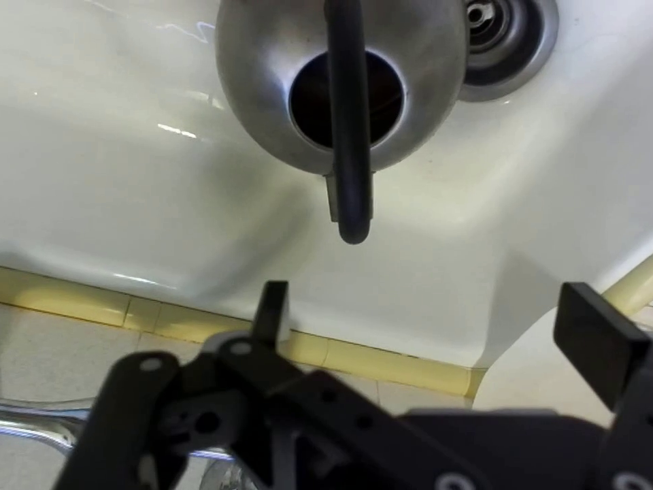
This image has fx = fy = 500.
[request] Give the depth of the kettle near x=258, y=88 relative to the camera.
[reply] 34.6 centimeters
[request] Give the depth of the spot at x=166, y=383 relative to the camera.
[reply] 10.1 centimeters
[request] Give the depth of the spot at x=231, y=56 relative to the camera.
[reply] 35.0 centimeters
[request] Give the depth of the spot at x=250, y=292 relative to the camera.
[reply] 43.0 centimeters
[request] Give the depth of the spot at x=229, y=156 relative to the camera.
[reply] 48.7 centimeters
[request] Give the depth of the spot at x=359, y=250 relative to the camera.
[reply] 50.5 centimeters
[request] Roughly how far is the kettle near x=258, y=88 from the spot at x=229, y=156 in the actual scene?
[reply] 15.1 centimeters
